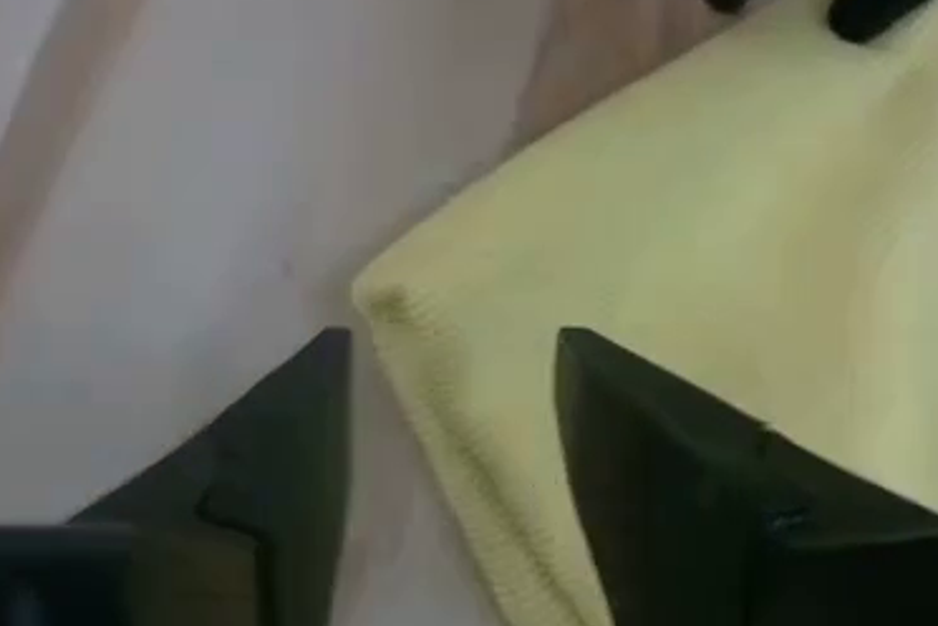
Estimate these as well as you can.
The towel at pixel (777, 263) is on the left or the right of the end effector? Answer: Right.
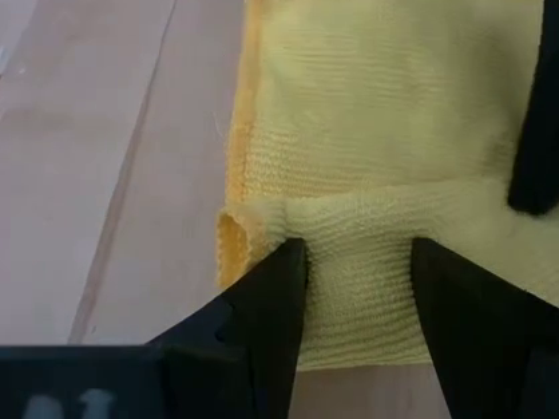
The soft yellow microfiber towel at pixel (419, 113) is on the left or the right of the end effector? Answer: Right.
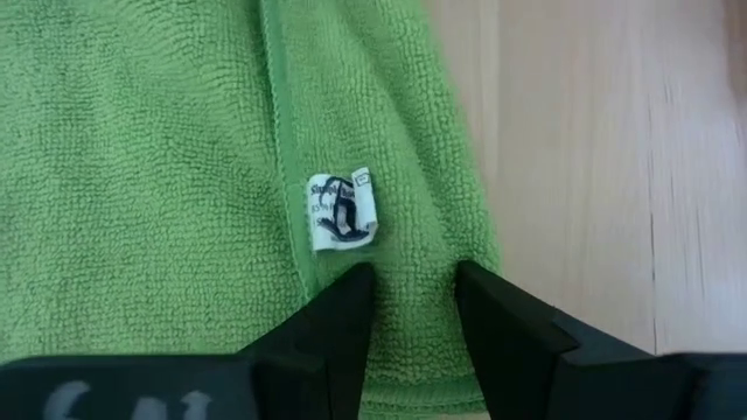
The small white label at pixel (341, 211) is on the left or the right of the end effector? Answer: Left.
